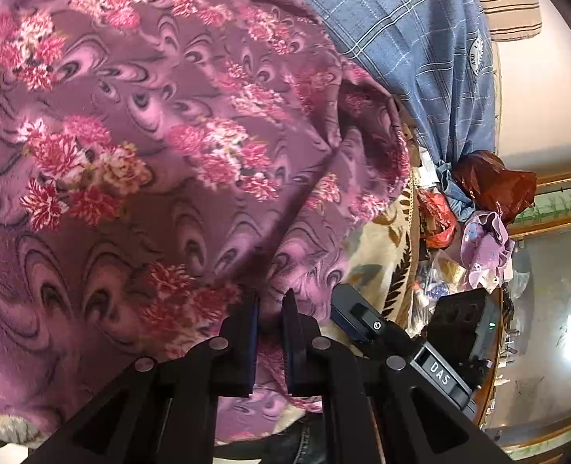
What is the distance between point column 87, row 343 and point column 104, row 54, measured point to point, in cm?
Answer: 14.0 centimeters
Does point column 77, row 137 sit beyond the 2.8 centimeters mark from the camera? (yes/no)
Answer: yes
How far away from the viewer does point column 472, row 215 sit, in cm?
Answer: 54.7 centimeters
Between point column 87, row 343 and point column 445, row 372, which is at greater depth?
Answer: point column 445, row 372
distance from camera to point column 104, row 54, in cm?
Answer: 7.5 centimeters
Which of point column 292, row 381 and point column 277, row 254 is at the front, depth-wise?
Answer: point column 292, row 381
